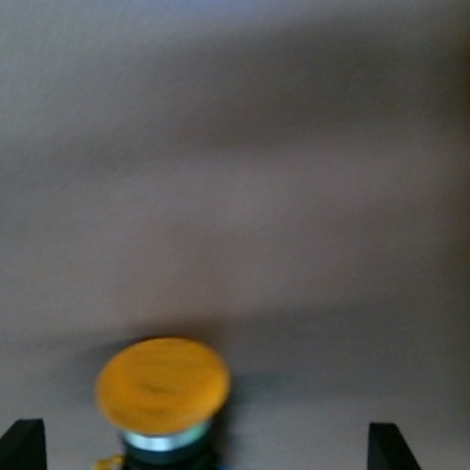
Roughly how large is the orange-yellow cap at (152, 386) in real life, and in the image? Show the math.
Real size ≈ 3.8 cm
Edge pixels: (96, 386), (228, 386)
Size in the image = 228 - 96 = 132 px
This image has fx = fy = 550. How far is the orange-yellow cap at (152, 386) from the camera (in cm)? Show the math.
Distance = focal length · real size / size in the image = 550 · 3.8 / 132 = 15.8 cm
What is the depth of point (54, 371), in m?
0.182
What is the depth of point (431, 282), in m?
0.166
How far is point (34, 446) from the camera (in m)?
0.143
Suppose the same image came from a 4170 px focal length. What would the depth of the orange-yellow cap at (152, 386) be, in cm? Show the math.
Distance = focal length · real size / size in the image = 4170 · 3.8 / 132 = 120.0 cm
